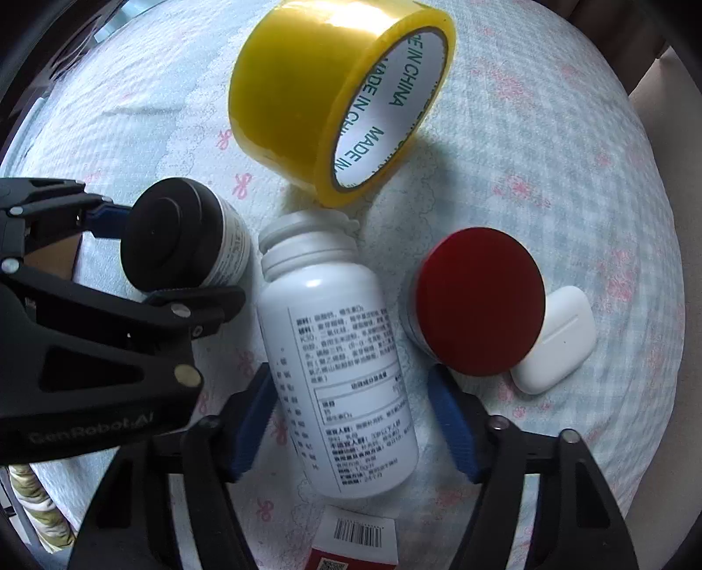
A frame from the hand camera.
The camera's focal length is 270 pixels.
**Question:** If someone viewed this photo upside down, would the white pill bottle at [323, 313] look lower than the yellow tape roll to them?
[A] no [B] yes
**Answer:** A

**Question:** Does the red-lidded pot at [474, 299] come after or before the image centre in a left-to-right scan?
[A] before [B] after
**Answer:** B

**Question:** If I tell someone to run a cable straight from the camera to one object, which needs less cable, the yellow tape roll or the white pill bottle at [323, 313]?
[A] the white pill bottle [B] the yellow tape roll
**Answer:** B

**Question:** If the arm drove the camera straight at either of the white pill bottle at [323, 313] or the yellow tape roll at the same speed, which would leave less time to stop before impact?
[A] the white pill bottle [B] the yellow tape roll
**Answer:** B

